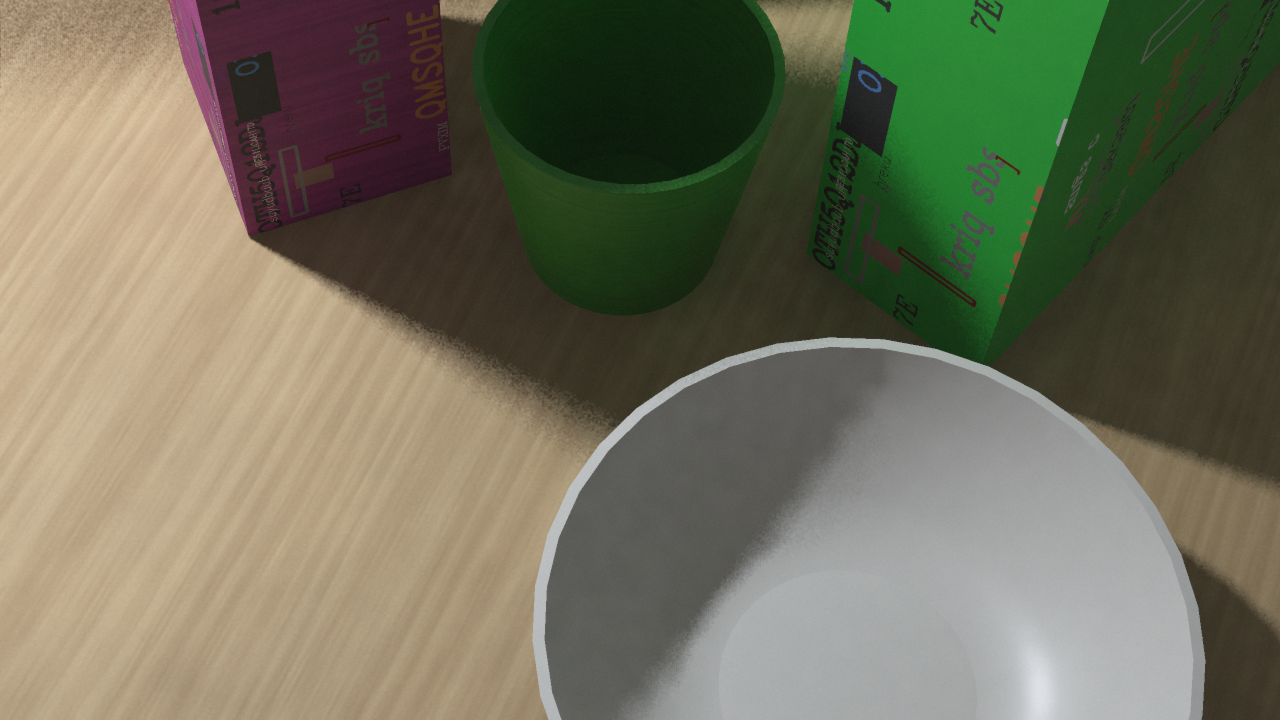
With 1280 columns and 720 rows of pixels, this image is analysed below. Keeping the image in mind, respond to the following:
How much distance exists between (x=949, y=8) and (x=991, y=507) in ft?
0.467

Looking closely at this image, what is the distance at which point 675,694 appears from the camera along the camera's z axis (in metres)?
0.544

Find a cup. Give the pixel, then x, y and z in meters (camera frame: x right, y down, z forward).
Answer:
(626, 127), at (-0.004, -0.072, 0.630)

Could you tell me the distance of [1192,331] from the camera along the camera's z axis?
61.7 centimetres

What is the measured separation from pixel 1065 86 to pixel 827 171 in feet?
0.357

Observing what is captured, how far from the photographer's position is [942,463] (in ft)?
1.858

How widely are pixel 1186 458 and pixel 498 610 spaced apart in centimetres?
20.4

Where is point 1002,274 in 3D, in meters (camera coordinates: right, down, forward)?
(0.099, -0.023, 0.560)

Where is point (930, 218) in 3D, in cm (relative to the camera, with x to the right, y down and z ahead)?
(8.0, -3.9, 56.6)

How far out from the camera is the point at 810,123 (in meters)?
0.652

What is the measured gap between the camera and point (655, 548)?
0.553m

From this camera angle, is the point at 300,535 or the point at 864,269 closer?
the point at 300,535

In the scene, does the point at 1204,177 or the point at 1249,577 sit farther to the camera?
the point at 1204,177

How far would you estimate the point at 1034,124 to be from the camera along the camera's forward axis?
508 mm

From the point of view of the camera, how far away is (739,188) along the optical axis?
0.569 metres

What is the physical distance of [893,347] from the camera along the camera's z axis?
0.555 m

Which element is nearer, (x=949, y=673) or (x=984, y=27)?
(x=984, y=27)

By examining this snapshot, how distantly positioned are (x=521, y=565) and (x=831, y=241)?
0.445 ft
